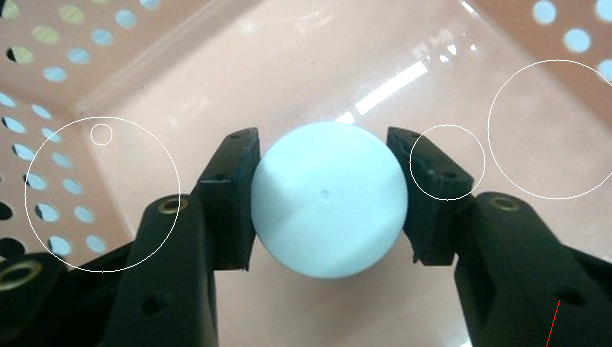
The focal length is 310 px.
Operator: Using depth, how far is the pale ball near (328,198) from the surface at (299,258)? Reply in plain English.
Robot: Between the pale ball near (328,198) and the surface at (299,258), the distance is 16 mm.
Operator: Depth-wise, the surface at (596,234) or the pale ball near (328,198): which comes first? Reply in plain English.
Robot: Between the surface at (596,234) and the pale ball near (328,198), the lens is nearest to the pale ball near (328,198).
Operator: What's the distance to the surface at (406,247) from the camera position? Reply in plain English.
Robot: The distance from the camera to the surface at (406,247) is 128 mm.
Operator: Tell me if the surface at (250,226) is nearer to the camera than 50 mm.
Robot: No.
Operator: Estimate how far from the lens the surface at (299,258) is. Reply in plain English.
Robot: From the lens, the surface at (299,258) is about 74 mm away.
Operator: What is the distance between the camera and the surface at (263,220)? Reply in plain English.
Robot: Along the camera's viewing axis, the surface at (263,220) is 77 mm out.
